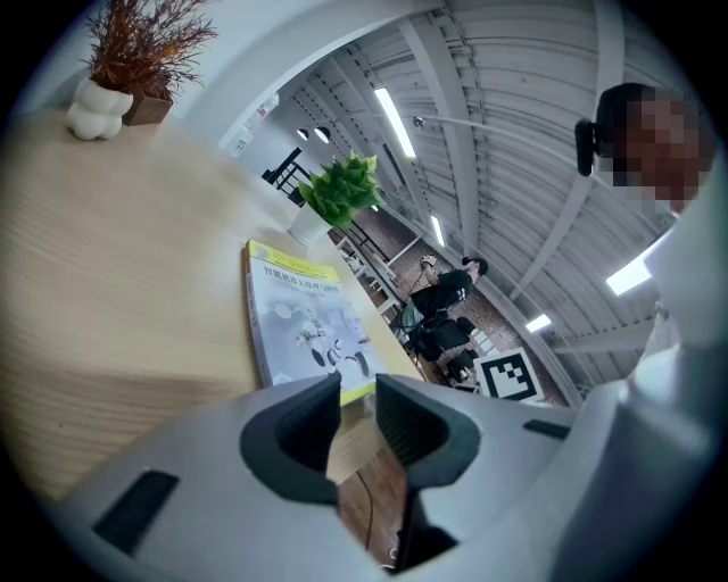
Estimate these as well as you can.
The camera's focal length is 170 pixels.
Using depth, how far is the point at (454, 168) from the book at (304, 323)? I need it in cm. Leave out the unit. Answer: 298.5
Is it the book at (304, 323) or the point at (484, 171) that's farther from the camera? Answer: point at (484, 171)
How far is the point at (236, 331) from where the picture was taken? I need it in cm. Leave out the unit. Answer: 14.3
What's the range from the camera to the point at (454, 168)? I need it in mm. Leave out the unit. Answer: 2061
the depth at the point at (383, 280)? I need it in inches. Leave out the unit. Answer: 66.3
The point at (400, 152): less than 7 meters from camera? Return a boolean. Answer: True
